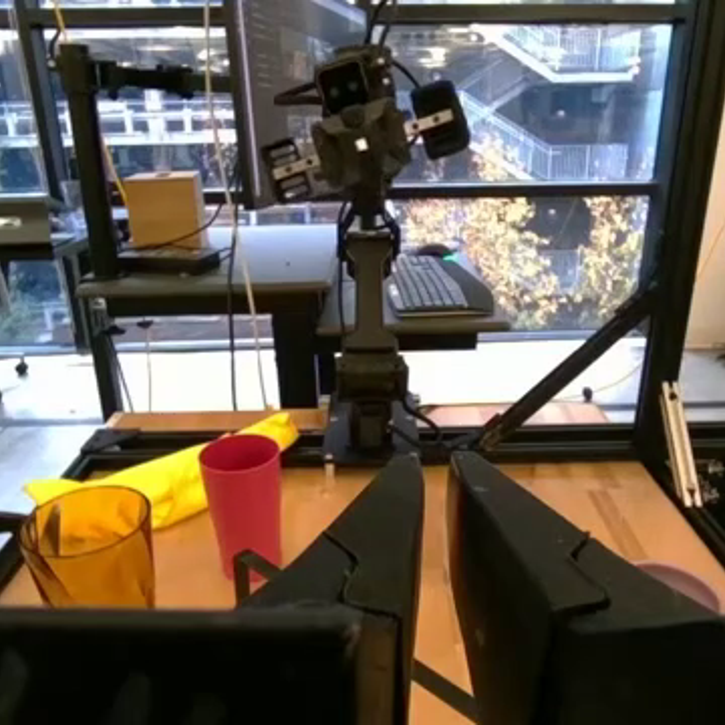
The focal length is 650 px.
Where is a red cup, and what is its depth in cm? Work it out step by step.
Pixel: (242, 456)
Endpoints: (209, 511), (278, 496)
Size in pixels = √((278 − 209)² + (511 − 496)²) = 71 px
True size ≈ 6.5 cm
Distance from the camera = focal length × true size / size in pixels = 650 × 6.5 / 71 = 59.5 cm
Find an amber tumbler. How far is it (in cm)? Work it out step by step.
Pixel: (73, 570)
Endpoints: (21, 546), (152, 546)
Size in pixels = 152 − 21 = 131 px
True size ≈ 9.0 cm
Distance from the camera = focal length × true size / size in pixels = 650 × 9.0 / 131 = 44.7 cm
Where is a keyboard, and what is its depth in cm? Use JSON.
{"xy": [431, 280], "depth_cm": 142.3}
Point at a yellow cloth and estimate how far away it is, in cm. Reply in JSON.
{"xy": [166, 476], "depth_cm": 76.2}
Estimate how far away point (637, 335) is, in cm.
86.6
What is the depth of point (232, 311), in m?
1.17
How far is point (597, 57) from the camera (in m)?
3.21
